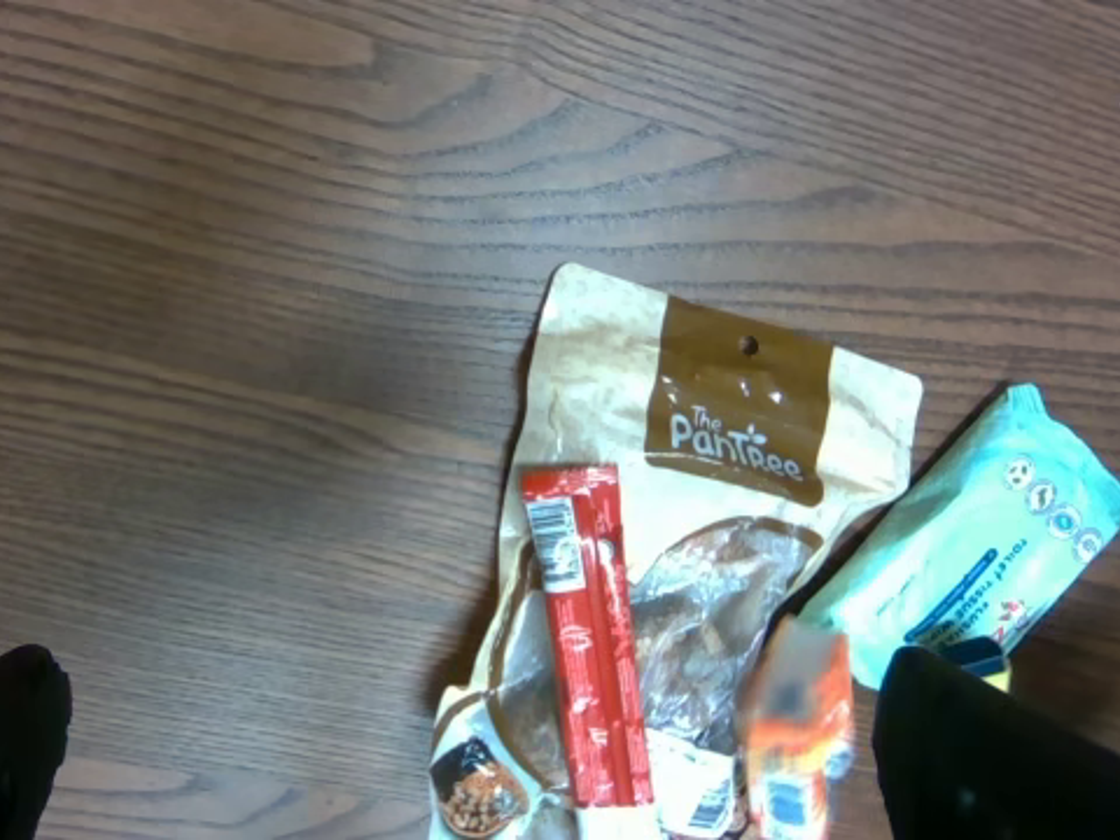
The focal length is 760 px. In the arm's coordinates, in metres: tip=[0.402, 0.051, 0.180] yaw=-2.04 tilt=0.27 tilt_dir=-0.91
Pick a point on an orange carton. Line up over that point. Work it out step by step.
Orange carton: at (796, 719)
Going straight down, the gripper lands at: (399, 408)
Gap right in the picture ≈ 0.139 m
Gap up in the picture ≈ -0.106 m
Picture right, in the arm's axes = (cos(yaw), sin(yaw)) = (cos(-2.04), sin(-2.04)) = (-0.452, -0.892)
Picture up, in the arm's axes = (-sin(yaw), cos(yaw)) = (0.892, -0.452)
Move = gap right × picture right + gap up × picture up = 0.139 × (-0.452, -0.892) + (-0.106) × (0.892, -0.452) = (-0.157, -0.076) m
Target = tip + move = (0.402, 0.051) + (-0.157, -0.076) = (0.245, -0.025) m
Distance to move = √((-0.157)² + (-0.076)²) = 0.174 m
Lined up to begin with (within 0.02 m)? 0.174 ≥ 0.02, so no
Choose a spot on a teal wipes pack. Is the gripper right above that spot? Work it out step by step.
Teal wipes pack: at (983, 544)
Going straight down, the gripper lands at: (399, 408)
Gap right in the picture ≈ 0.224 m
Gap up in the picture ≈ -0.052 m
Picture right, in the arm's axes = (cos(yaw), sin(yaw)) = (cos(-2.04), sin(-2.04)) = (-0.452, -0.892)
Picture up, in the arm's axes = (-sin(yaw), cos(yaw)) = (0.892, -0.452)
Move = gap right × picture right + gap up × picture up = 0.224 × (-0.452, -0.892) + (-0.052) × (0.892, -0.452) = (-0.148, -0.176) m
Target = tip + move = (0.402, 0.051) + (-0.148, -0.176) = (0.254, -0.125) m
Distance to move = √((-0.148)² + (-0.176)²) = 0.230 m
Lined up (within 0.02 m)? 0.230 ≥ 0.02, so no
